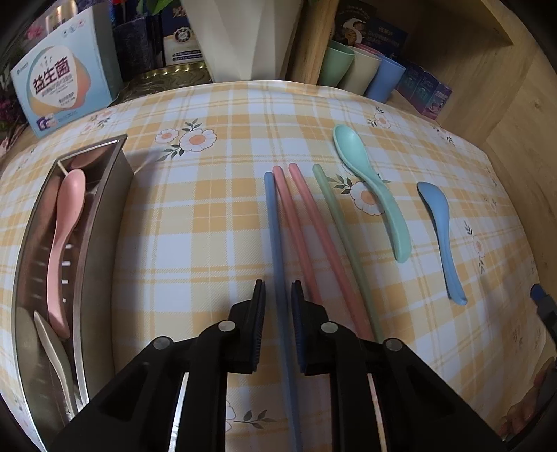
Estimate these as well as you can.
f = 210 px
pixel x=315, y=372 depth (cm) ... 6.3
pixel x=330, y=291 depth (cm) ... 13.6
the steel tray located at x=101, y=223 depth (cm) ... 10.6
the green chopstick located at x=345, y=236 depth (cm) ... 15.6
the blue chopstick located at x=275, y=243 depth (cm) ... 14.8
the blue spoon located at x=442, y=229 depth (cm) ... 16.9
